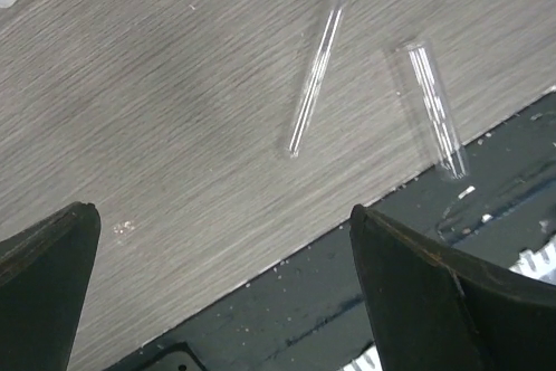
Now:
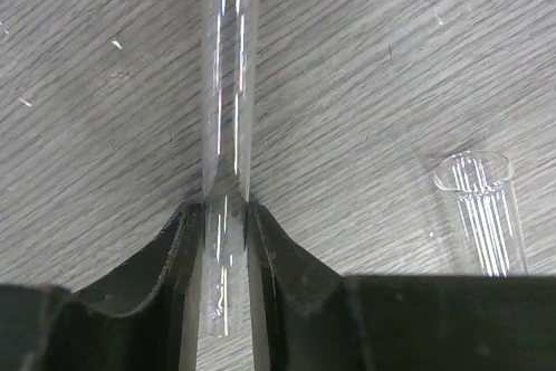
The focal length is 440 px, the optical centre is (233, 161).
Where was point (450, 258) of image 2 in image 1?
[410, 109]
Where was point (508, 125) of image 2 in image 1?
[428, 27]
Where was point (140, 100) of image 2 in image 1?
[250, 8]
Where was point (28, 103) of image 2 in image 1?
[193, 8]
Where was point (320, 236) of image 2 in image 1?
[339, 93]
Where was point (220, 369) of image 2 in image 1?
[279, 197]
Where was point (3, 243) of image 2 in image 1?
[162, 96]
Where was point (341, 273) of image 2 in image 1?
[351, 119]
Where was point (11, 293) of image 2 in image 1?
on the gripper
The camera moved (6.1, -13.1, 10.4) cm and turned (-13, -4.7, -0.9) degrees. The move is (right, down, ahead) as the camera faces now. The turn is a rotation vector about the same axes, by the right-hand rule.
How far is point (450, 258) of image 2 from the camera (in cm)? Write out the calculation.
Match in image 1: (410, 109)
Lens distortion: small
With the camera's turn undone = (410, 109) rotated by (13, 4.7, 0.9) degrees = (467, 2)
Parallax in y = 2 - 258 = -256 px
Pixels from centre = 2 - 161 = -159 px
Depth = (focal length · move down - pixels from centre · move ahead) / parallax = (440 · (-13.1) - (-159) · 10.4) / (-256) = (-5764 - (-1653.6)) / (-256) = -4110.4 / (-256) = 16.1 cm
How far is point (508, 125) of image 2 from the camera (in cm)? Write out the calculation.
Match in image 1: (428, 27)
Lens distortion: small
With the camera's turn undone = (428, 27) rotated by (13, 4.7, 0.9) degrees = (500, -98)
Parallax in y = -98 - 125 = -223 px
Pixels from centre = -98 - 161 = -259 px
Depth = (focal length · move down - pixels from centre · move ahead) / parallax = (440 · (-13.1) - (-259) · 10.4) / (-223) = (-5764 - (-2693.6)) / (-223) = -3070.4 / (-223) = 13.8 cm
